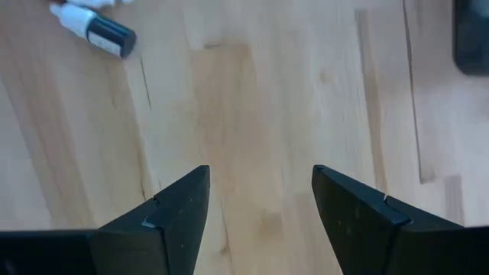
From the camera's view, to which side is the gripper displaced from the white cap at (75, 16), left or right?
Right
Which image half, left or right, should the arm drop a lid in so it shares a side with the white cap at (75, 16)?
Left
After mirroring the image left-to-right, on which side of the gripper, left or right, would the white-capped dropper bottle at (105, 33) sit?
Right
